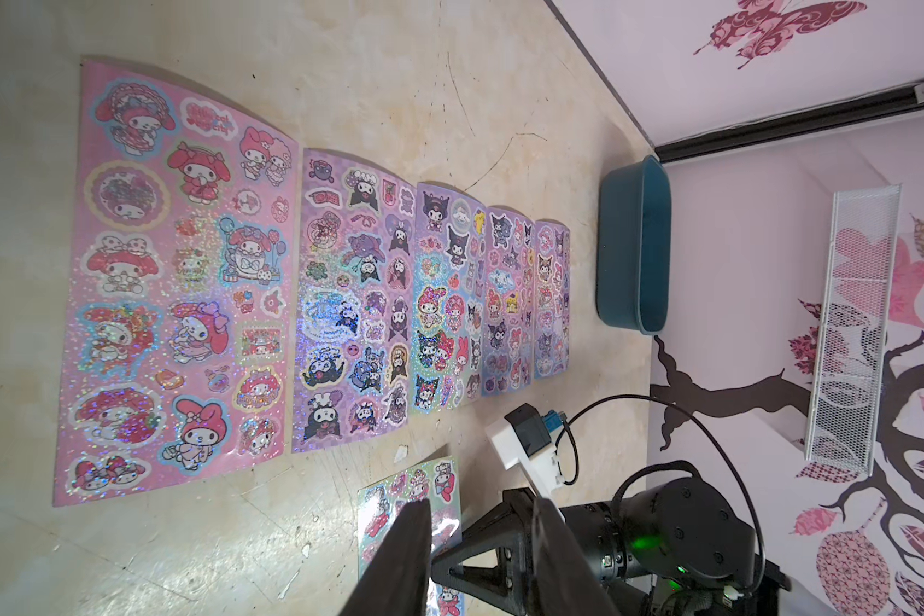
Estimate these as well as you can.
Which of these is closer to the viewer: the sheet at (173, 400) or the dark teal storage box at (636, 187)?
a) the sheet
b) the dark teal storage box
=> a) the sheet
What is the longest dimension of the sheet at (173, 400)?
a) 31 cm
b) 17 cm
=> b) 17 cm
In the actual world, the sheet at (173, 400) is how far from the dark teal storage box at (636, 187)?
a) 107 cm
b) 52 cm
=> b) 52 cm
